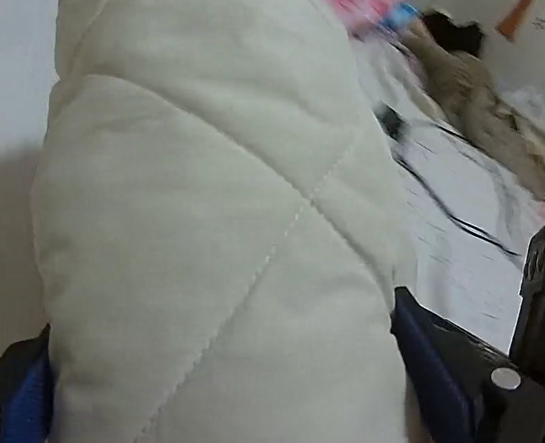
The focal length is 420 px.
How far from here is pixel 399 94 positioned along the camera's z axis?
2.785 feet

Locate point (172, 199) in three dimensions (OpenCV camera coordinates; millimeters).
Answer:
(-21, -4, 87)

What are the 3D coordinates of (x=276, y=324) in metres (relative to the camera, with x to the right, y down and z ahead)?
(0.001, 0.021, 0.083)

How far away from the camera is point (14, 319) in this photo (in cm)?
20.2

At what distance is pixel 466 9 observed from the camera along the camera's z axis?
1.438m

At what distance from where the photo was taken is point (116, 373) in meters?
0.076

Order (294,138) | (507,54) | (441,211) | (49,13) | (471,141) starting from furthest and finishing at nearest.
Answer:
(507,54) → (471,141) → (441,211) → (49,13) → (294,138)

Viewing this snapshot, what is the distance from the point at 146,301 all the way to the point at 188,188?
2.5cm

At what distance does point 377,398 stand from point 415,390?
1.3 cm

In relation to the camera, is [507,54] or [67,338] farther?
[507,54]

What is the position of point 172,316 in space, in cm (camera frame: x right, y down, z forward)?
(-1.9, 1.9, 7.9)

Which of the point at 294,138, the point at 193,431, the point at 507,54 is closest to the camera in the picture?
the point at 193,431

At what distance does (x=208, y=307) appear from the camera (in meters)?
0.080

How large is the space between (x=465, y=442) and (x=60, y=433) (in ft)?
0.279

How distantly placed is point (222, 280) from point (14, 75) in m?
0.347

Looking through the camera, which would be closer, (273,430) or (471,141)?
(273,430)

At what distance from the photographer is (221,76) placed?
0.319 ft

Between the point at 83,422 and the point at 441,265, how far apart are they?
0.491 meters

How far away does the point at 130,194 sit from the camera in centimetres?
8.7

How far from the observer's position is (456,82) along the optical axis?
899mm

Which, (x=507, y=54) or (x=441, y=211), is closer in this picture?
(x=441, y=211)

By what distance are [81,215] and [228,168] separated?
0.035 metres

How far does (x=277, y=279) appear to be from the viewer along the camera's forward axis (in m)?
0.087
